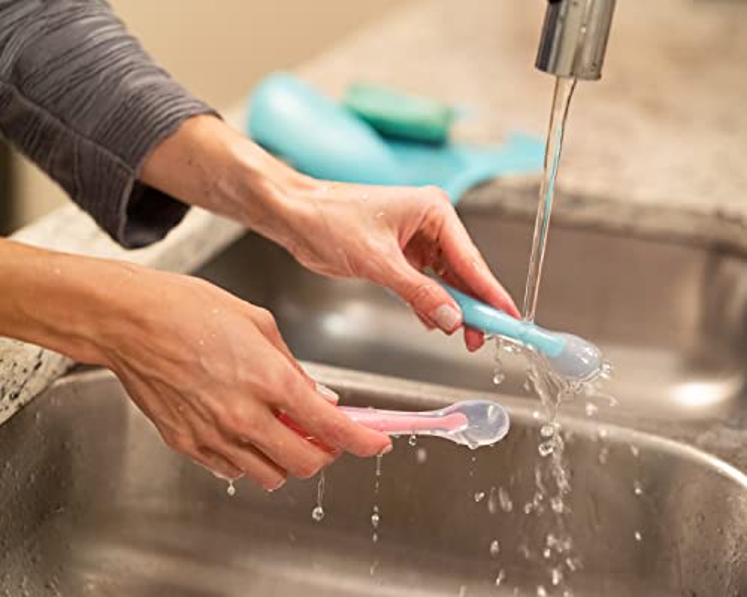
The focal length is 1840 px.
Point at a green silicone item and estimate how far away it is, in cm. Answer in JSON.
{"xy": [399, 112], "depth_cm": 126.7}
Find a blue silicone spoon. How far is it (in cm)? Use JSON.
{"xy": [534, 338], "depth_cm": 88.7}
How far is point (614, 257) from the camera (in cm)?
121.0
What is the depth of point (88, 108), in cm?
95.5
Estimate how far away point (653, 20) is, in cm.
168.1
